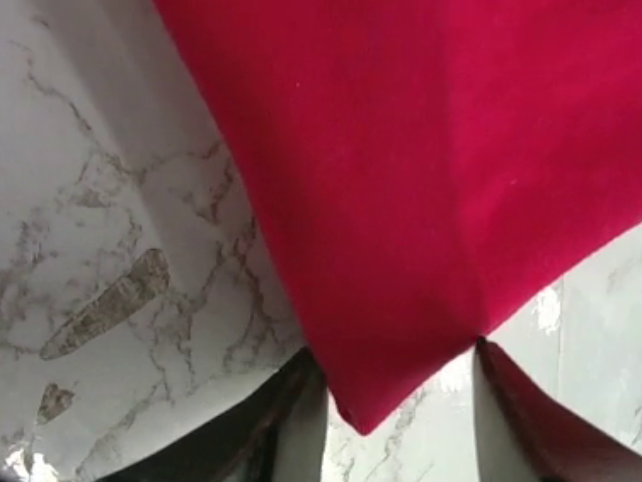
Give the horizontal offset in the image from the fingertips to the red cloth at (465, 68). (Unit: millimetres)
13 mm right.
What is the depth value of the red cloth?
A: 266 mm B: 124 mm C: 572 mm D: 58 mm
B
